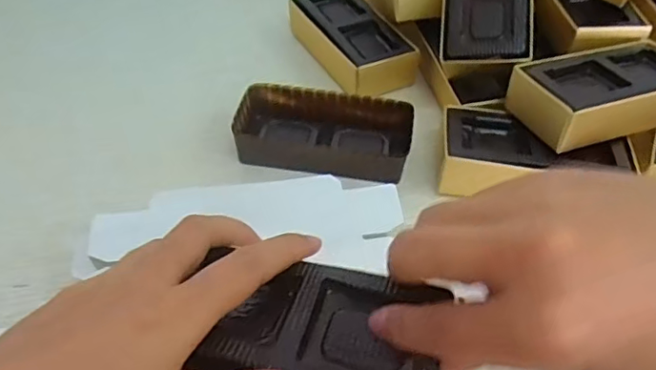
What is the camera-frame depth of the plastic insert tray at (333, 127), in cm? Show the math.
Edges: (232, 119), (411, 144)
Real size across the line of sight ~ 12.2 cm
Size in the image = sqrt((411 - 232)**2 + (144 - 119)**2) = 181 px
Focal length ~ 570 px
Distance from the camera = focal length * real size / size in the image = 570 * 12.2 / 181 = 38.4 cm
